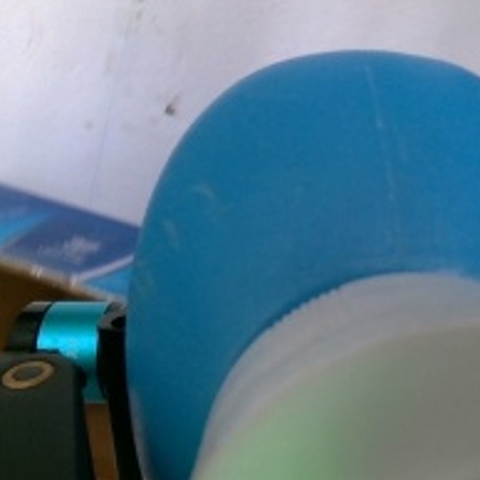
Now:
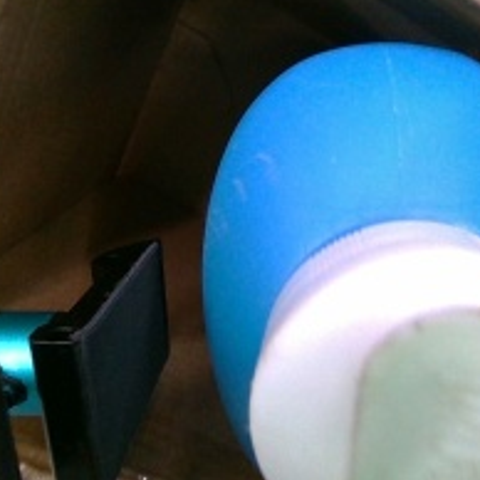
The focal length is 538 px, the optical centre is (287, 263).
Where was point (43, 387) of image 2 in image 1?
on the gripper
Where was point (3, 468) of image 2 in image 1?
on the gripper
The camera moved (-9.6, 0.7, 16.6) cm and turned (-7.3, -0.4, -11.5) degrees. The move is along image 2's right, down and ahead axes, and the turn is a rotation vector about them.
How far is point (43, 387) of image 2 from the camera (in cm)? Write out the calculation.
Same point in image 1: it moves with the camera, so can't triangulate
Depth ≈ 7.0 cm
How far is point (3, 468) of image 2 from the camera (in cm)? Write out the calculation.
Same point in image 1: it moves with the camera, so can't triangulate
Depth ≈ 5.2 cm
